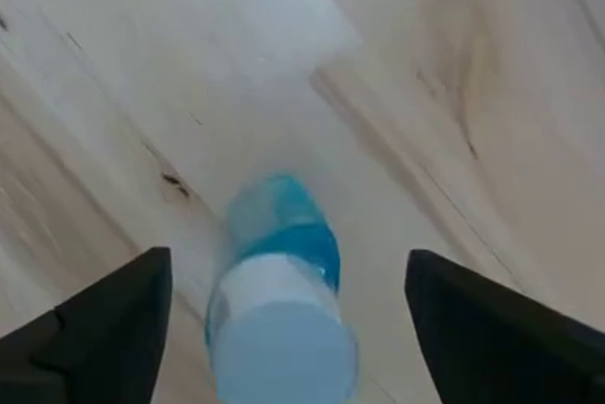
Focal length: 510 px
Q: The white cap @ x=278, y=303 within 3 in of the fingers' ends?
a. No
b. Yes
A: b
